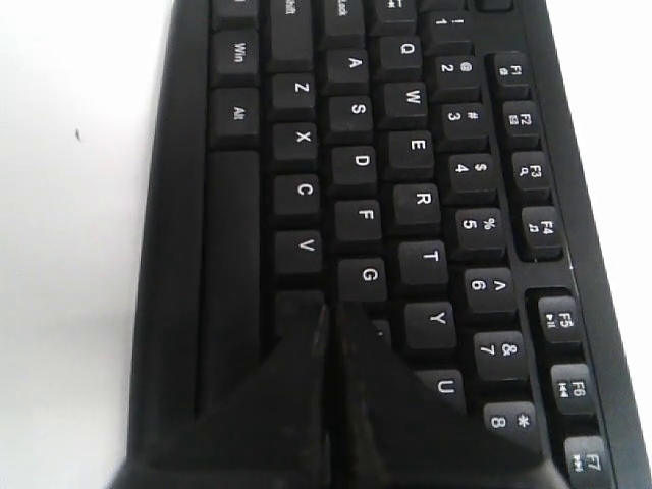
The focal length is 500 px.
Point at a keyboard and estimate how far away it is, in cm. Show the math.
Pixel: (372, 153)
Endpoints: (144, 244), (598, 244)
Apparent span = 598 - 144 = 454 px
Physical span ~ 14.4 cm
Distance from the camera = focal length * physical span / apparent span = 500 * 14.4 / 454 = 15.9 cm
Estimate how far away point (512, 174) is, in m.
0.162
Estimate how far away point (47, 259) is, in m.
0.171
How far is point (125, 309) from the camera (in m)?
0.166
